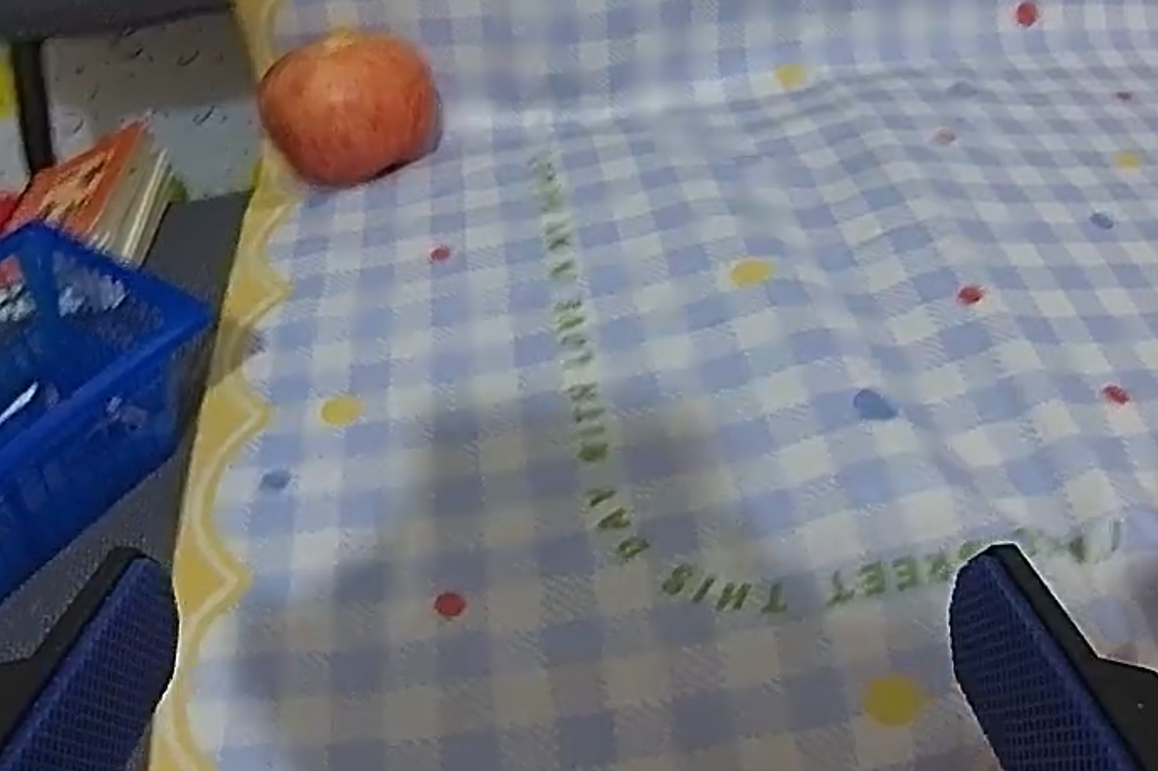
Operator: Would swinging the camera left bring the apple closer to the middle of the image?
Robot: yes
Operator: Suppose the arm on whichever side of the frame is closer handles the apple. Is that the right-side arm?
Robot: no
